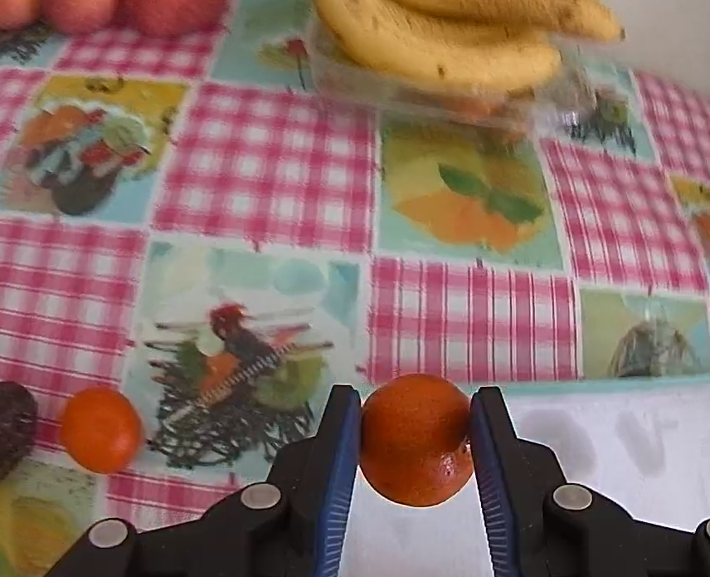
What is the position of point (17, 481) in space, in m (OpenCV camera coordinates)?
(-0.170, 0.096, 0.200)

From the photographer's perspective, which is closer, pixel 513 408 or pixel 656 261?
pixel 513 408

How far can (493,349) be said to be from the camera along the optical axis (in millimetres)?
268

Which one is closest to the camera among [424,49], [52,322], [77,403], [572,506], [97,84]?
[572,506]

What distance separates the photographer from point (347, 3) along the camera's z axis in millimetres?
253

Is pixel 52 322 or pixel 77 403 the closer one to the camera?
pixel 77 403

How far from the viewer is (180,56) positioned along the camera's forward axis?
1.074 ft

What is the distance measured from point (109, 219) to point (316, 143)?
0.13 meters

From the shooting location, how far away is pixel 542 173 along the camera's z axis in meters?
0.33

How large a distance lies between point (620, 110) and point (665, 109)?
0.208ft

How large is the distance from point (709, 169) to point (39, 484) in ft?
1.80

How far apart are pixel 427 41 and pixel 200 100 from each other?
151 mm

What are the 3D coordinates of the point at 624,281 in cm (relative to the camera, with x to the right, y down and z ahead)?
(17.2, -0.3, 29.4)

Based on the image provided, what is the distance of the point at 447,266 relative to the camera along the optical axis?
279mm

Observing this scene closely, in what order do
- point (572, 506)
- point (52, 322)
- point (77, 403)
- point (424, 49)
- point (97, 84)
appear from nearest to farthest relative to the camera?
point (572, 506), point (77, 403), point (52, 322), point (424, 49), point (97, 84)

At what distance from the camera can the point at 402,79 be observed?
0.27m

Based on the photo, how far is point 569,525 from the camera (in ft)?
0.22

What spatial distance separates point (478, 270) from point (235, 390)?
14.7 centimetres

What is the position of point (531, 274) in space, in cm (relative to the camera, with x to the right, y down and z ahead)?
(10.3, -0.8, 28.5)

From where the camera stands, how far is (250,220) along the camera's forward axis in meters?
0.27

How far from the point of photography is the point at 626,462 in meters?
0.25

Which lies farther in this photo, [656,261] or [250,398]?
[656,261]

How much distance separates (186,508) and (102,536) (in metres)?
0.17
